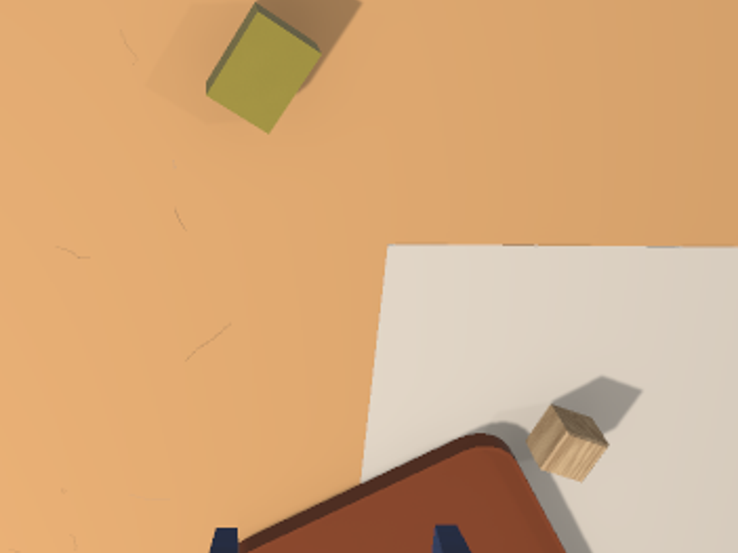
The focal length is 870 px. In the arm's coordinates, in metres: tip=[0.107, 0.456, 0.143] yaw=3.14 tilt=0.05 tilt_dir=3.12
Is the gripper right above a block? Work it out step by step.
Block: at (261, 68)
Spot straight below the gripper: (250, 81)
Gap right in the image ~ 0.004 m
Gap up in the image ~ 0.005 m
Image right, in the arm's axes = (cos(yaw), sin(yaw)) = (cos(3.14), sin(3.14)) = (-1.000, 0.002)
Image up, in the arm's axes = (-sin(yaw), cos(yaw)) = (-0.002, -1.000)
Move = gap right * image right + gap up * image up = 0.004 * (-1.000, 0.002) + 0.005 * (-0.002, -1.000) = (-0.004, -0.005) m
New position = tip + move = (0.107, 0.456) + (-0.004, -0.005) = (0.103, 0.451) m
Length of the move = sqrt((-0.004)**2 + (-0.005)**2) = 0.006 m
Lined up (within 0.02 m)? 0.006 < 0.02, so yes
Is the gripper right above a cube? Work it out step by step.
Cube: at (566, 442)
Spot straight below the gripper: (250, 81)
Gap right in the image ~ 0.149 m
Gap up in the image ~ -0.175 m
Image right, in the arm's axes = (cos(yaw), sin(yaw)) = (cos(3.14), sin(3.14)) = (-1.000, 0.002)
Image up, in the arm's axes = (-sin(yaw), cos(yaw)) = (-0.002, -1.000)
Move = gap right * image right + gap up * image up = 0.149 * (-1.000, 0.002) + (-0.175) * (-0.002, -1.000) = (-0.149, 0.175) m
New position = tip + move = (0.107, 0.456) + (-0.149, 0.175) = (-0.042, 0.631) m
Length of the move = sqrt((-0.149)**2 + 0.175**2) = 0.230 m
Lined up (within 0.02 m)? 0.230 >= 0.02, so no
